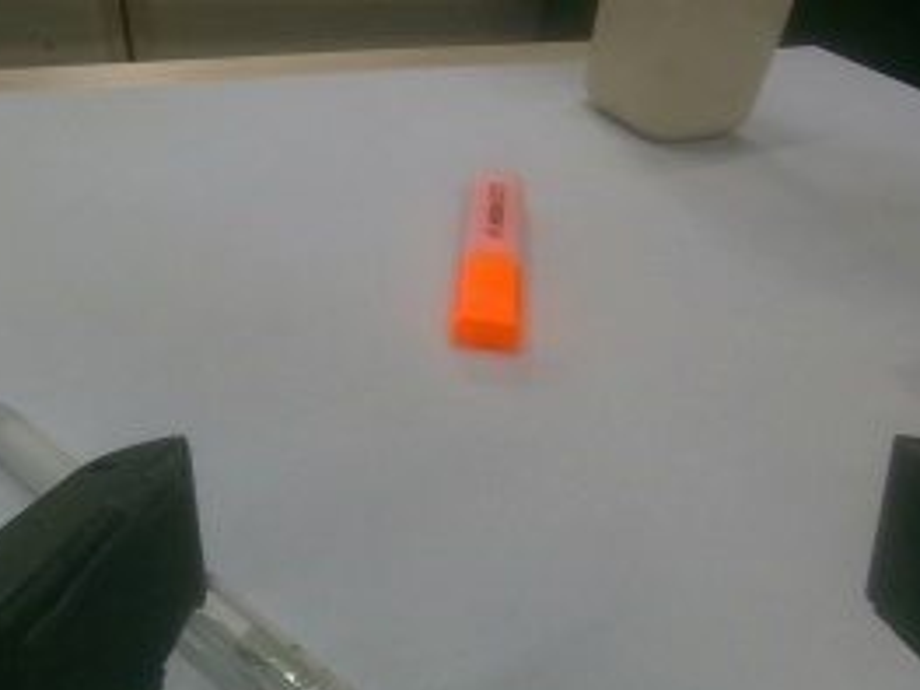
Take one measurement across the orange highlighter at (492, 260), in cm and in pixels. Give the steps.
Physical span ≈ 2.2 cm
Opposite edges: (463, 260), (522, 260)
Apparent span = 522 - 463 = 59 px
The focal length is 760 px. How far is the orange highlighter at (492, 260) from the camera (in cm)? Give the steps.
Distance from the camera = focal length × physical span / apparent span = 760 × 2.2 / 59 = 28.3 cm
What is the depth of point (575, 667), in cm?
17.1
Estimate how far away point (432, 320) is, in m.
0.27
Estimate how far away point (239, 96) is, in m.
0.39
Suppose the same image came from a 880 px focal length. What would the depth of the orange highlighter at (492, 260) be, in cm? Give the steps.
Distance from the camera = focal length × physical span / apparent span = 880 × 2.2 / 59 = 32.8 cm
